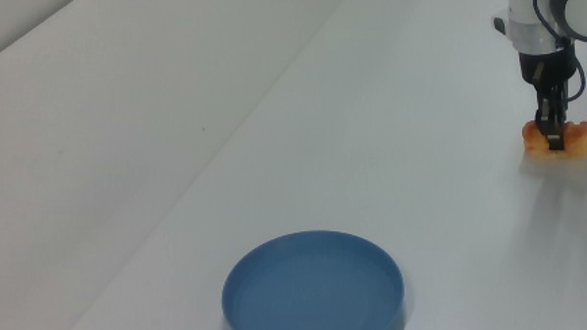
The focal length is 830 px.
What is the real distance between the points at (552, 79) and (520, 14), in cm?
10.7
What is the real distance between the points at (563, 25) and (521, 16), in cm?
10.9
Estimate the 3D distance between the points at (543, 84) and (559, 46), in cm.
6.4
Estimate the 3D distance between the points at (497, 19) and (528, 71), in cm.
8.9
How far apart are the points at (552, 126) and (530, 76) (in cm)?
7.8
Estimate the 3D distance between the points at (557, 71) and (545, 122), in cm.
7.3
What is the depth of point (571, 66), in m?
1.131
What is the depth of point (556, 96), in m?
1.158
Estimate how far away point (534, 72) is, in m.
1.132
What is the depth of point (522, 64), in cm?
114.6
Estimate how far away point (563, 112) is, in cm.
117.8
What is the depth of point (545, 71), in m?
1.124
